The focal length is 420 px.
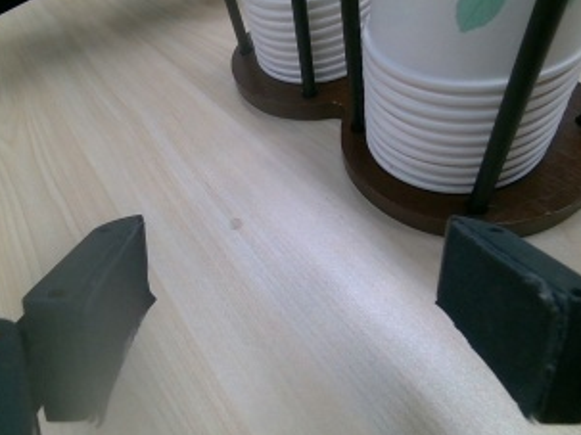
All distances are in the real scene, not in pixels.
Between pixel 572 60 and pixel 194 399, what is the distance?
0.534ft

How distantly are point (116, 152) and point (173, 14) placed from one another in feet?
0.51

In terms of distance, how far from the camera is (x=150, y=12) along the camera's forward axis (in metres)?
0.34

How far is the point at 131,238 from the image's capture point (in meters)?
0.08

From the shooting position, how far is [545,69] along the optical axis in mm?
126

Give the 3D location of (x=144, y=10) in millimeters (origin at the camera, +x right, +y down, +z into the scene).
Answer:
(-125, -177, 344)

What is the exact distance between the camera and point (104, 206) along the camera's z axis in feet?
0.70

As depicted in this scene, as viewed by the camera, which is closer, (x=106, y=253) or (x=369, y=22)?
(x=106, y=253)

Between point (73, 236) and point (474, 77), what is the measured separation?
189 mm

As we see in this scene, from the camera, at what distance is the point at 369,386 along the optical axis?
14.2 centimetres

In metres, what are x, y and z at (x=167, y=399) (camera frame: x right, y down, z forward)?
(-0.045, 0.067, 0.149)

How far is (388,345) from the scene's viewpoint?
0.15 metres

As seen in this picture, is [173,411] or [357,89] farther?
[357,89]

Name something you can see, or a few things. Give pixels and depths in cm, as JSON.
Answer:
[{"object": "stacks", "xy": [472, 79], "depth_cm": 12.7}]

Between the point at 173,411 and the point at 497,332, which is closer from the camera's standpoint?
the point at 497,332

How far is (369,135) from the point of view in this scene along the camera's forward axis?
183 millimetres

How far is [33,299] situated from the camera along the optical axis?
0.201 feet

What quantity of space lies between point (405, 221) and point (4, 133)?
270mm
